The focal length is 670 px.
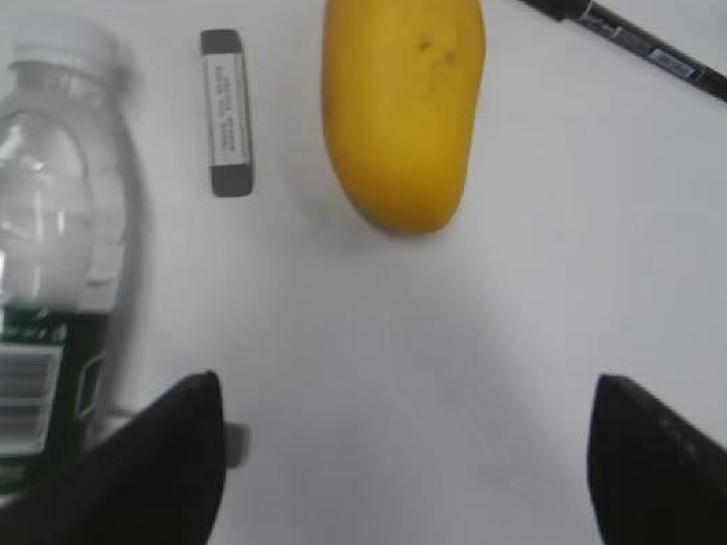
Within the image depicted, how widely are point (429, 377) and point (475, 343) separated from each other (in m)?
0.025

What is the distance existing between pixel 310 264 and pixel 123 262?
0.234ft

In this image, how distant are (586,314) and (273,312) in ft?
0.448

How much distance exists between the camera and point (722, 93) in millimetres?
307

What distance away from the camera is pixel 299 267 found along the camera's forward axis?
0.905 ft

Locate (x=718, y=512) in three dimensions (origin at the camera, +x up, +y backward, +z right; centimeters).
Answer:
(-2.7, -7.7, 4.0)

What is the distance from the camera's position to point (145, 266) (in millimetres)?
266

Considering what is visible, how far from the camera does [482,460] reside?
285 millimetres

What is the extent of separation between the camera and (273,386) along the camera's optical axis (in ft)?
0.893

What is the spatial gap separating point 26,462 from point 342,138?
143 millimetres

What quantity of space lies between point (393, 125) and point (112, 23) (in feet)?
0.407

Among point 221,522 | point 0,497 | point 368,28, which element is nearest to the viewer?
point 0,497

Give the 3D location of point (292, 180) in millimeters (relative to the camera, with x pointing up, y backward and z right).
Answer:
(38, -277, -29)

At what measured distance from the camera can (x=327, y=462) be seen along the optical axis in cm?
27.4

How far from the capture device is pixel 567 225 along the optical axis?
29.6cm

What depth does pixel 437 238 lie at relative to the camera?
0.286m

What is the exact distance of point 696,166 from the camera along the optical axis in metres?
0.307

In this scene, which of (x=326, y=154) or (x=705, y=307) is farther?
(x=705, y=307)

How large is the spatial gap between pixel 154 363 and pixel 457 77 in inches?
6.20

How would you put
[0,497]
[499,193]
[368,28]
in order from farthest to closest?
[499,193] → [368,28] → [0,497]

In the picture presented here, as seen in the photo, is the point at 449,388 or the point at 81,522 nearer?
the point at 81,522

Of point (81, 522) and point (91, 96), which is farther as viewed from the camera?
point (91, 96)

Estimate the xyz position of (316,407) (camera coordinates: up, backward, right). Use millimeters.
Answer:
(-54, -275, -19)
